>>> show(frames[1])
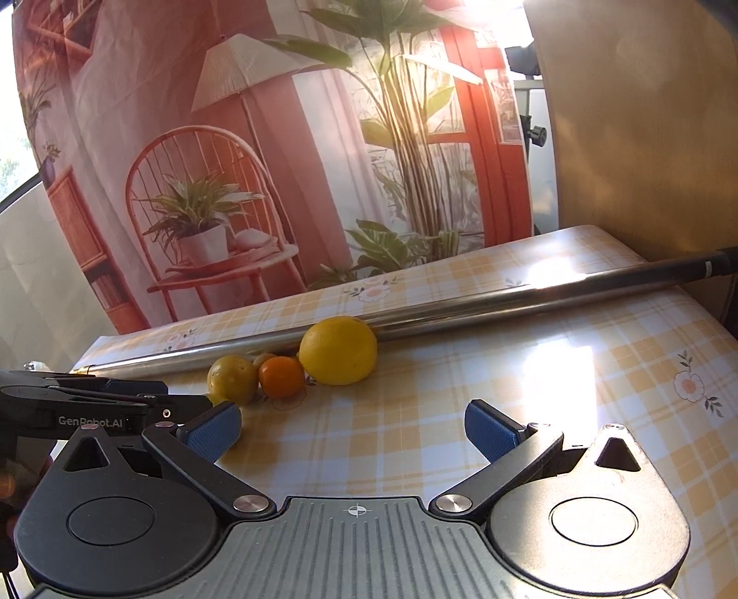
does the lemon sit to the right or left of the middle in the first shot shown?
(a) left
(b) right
a
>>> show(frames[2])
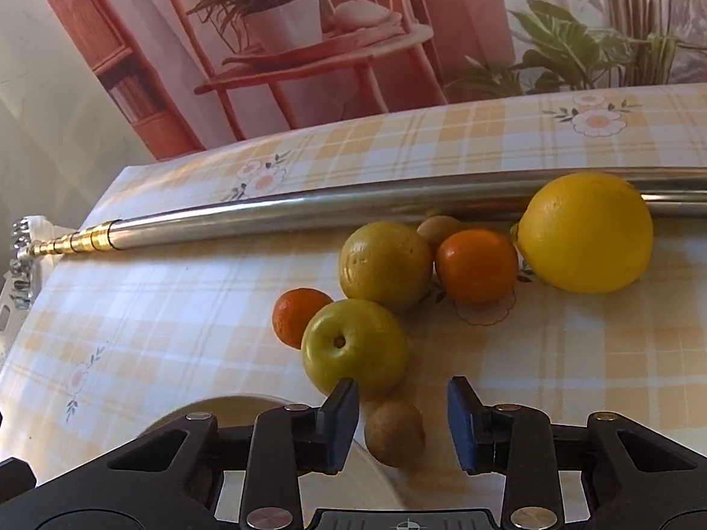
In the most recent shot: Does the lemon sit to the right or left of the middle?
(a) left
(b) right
b
